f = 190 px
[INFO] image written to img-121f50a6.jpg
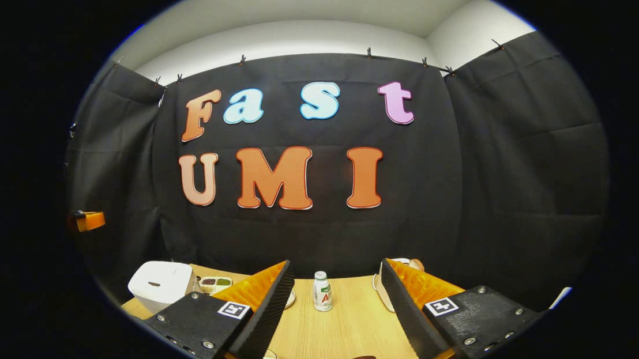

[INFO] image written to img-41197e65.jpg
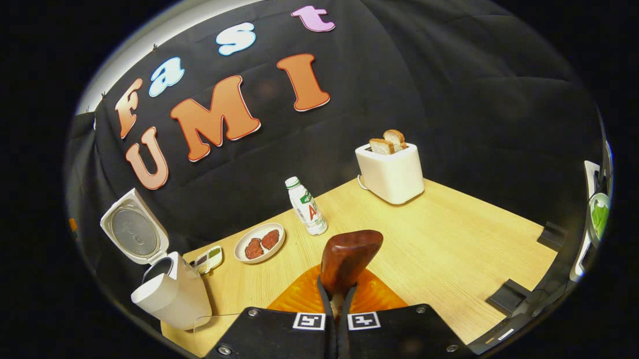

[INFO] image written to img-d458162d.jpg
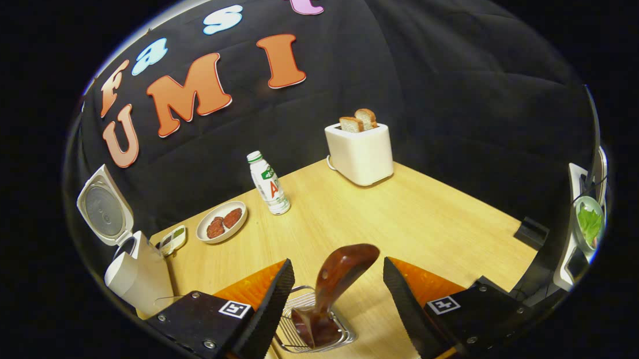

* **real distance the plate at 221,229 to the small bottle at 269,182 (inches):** 9.5
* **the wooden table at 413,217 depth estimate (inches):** 12.9
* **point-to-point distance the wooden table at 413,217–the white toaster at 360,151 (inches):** 8.1
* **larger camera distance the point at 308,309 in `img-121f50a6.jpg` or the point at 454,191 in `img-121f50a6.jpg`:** point at 454,191 in `img-121f50a6.jpg`
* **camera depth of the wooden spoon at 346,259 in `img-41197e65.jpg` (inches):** 3.2
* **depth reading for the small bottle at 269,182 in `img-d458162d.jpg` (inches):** 17.8
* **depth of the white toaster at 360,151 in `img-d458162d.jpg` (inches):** 16.4
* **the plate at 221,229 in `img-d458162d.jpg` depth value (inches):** 19.3
